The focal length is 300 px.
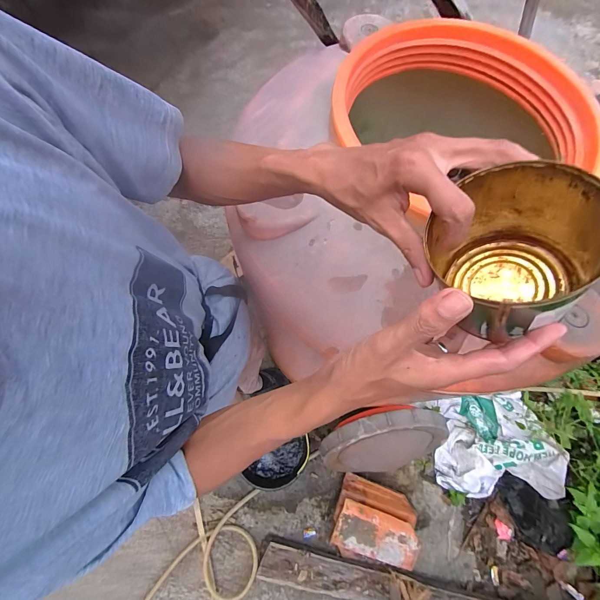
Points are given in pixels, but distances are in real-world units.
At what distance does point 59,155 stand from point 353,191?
0.210 m

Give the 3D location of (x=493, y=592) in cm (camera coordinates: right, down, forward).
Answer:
(71.0, 107.3, 111.3)

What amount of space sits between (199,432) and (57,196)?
250 millimetres

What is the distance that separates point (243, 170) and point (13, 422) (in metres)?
0.268

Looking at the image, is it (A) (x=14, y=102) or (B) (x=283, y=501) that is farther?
(B) (x=283, y=501)

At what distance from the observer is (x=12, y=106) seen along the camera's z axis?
0.182 m

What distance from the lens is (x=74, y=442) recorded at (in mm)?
201

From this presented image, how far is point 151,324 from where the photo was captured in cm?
27.3

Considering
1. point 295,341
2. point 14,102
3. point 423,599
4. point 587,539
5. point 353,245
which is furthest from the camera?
point 423,599

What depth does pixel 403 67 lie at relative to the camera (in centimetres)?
57.1

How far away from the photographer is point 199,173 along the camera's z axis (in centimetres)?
34.5

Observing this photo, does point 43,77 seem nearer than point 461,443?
Yes

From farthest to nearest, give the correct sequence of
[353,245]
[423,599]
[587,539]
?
1. [423,599]
2. [587,539]
3. [353,245]

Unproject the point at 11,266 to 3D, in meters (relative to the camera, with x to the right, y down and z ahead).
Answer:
(-0.159, -0.019, 0.168)

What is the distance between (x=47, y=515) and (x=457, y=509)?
1479mm

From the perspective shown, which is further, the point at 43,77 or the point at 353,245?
the point at 353,245

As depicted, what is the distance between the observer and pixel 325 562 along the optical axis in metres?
1.127

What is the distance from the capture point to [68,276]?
0.197m

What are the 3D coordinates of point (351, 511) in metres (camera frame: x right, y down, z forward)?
(0.189, 0.783, 1.127)

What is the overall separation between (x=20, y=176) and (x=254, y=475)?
1194 mm

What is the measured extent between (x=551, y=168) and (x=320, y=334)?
323 mm

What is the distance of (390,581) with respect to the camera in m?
1.088

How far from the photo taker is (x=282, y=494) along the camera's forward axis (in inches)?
48.70
